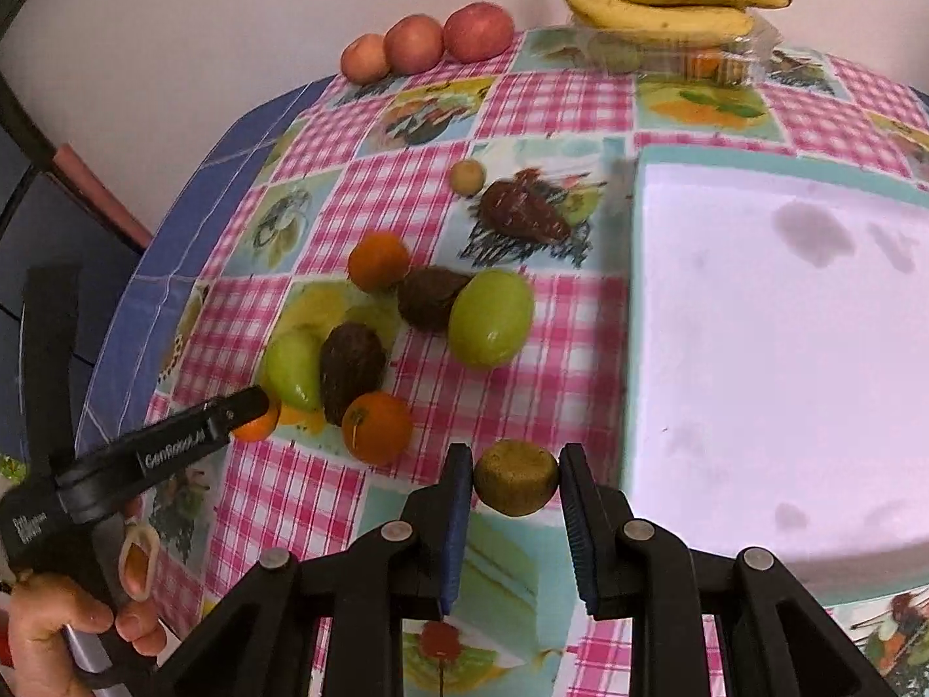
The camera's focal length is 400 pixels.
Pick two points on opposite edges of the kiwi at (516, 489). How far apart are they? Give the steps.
Real size ≈ 2.3 cm
Endpoints: (516, 439), (516, 517)
Size in the image = 517 − 439 = 78 px
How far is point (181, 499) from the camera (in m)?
0.22
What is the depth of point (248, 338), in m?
0.26
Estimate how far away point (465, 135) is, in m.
0.29
